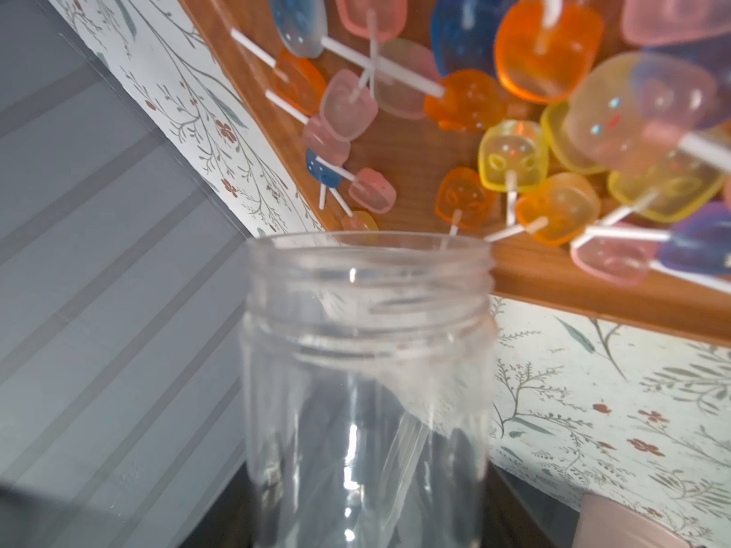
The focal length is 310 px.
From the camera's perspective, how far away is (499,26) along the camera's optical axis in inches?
2.84

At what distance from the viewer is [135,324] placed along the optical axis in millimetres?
281

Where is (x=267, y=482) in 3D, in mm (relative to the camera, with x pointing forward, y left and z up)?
(60, 19, -38)

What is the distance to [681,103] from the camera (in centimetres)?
6.4

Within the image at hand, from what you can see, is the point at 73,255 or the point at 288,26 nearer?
the point at 288,26

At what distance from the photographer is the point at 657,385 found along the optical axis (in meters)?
0.150

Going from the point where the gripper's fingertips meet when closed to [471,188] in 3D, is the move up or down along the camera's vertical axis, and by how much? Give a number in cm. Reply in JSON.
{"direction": "up", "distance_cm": 8.0}

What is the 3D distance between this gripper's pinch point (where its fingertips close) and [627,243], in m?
0.102

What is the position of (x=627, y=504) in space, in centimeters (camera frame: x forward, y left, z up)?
(29.0, -24.4, -20.2)

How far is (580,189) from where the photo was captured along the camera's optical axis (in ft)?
0.300

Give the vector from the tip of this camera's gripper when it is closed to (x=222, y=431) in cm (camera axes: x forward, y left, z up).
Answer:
(25.7, 16.4, -11.9)

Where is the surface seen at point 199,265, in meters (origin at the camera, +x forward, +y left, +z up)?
(0.313, 0.170, 0.009)

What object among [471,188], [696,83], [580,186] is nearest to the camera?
[696,83]

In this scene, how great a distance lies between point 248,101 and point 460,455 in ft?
0.522

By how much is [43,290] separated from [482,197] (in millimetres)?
321

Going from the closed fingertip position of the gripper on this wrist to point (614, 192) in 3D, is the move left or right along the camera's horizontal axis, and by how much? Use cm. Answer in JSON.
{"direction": "right", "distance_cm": 7.0}

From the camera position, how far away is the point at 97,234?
0.254 metres

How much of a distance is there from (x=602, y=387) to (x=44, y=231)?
0.396m

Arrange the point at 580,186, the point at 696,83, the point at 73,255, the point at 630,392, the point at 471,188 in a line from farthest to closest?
the point at 73,255
the point at 630,392
the point at 471,188
the point at 580,186
the point at 696,83

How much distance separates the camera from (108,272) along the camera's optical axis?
0.863 feet

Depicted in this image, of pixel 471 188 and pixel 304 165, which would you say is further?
pixel 304 165

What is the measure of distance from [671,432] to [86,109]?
0.445m

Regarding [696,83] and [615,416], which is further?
[615,416]

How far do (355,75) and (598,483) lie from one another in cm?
38.2

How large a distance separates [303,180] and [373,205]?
0.046 metres

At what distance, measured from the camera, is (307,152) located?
0.506 ft

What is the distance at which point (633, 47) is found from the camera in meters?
0.066
